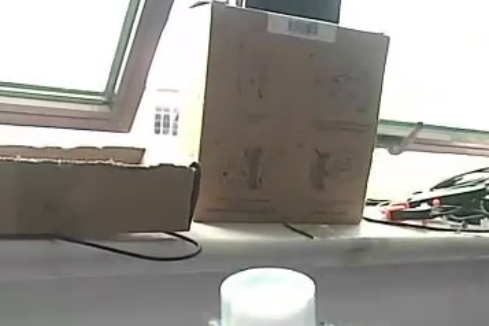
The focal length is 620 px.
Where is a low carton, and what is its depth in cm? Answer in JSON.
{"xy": [49, 196], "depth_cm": 41.1}
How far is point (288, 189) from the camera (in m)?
0.595
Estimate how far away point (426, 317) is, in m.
0.685
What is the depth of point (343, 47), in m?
0.572
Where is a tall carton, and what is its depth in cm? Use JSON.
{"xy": [289, 117], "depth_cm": 57.1}
